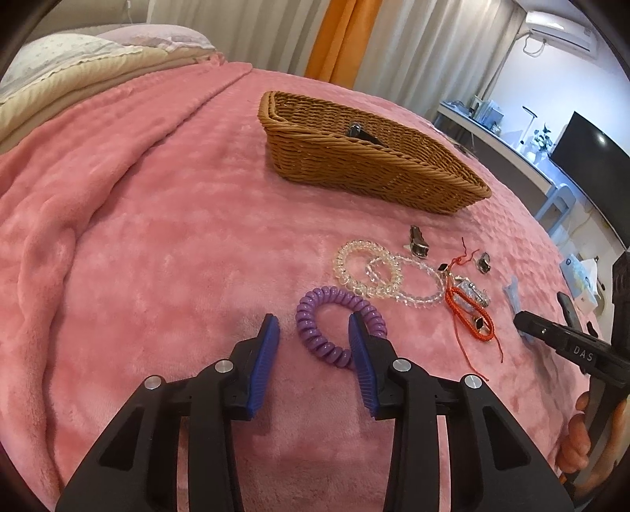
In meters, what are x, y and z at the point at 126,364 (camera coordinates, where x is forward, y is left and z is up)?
(0.078, 0.086, -0.047)

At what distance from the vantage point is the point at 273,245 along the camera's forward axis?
0.514ft

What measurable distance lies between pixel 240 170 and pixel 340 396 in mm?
201

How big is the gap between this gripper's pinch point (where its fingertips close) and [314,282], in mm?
27

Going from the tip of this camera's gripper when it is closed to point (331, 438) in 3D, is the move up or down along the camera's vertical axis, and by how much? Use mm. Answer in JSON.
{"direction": "down", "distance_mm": 44}

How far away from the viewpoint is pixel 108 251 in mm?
111

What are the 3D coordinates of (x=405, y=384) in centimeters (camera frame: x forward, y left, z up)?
(6.6, -2.9, -3.9)

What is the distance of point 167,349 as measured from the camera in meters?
0.092

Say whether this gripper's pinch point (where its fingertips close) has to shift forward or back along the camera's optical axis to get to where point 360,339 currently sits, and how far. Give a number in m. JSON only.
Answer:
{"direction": "back", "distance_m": 0.036}

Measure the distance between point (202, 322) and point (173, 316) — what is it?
1.6 cm

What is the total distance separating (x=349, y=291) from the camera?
0.147m

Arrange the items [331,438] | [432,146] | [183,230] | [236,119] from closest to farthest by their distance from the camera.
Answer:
[331,438] → [183,230] → [236,119] → [432,146]

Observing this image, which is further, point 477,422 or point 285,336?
point 285,336

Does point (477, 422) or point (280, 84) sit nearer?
point (477, 422)

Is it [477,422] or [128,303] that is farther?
[128,303]

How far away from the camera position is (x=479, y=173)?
60.9 centimetres

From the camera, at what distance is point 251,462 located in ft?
0.230

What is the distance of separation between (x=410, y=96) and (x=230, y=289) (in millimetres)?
2337

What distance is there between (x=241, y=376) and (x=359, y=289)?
97 millimetres

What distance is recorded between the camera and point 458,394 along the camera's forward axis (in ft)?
0.198

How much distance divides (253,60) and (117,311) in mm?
2026

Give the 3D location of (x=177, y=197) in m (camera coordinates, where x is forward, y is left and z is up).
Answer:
(0.161, 0.106, 0.049)

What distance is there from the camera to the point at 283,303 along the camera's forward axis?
13.0cm

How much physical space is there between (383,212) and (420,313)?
0.113 metres

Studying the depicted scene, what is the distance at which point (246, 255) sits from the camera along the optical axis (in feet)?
0.475

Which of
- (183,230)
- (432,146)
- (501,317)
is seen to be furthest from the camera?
(432,146)

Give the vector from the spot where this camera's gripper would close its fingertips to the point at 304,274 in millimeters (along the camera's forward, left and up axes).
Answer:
(17, 6, 26)
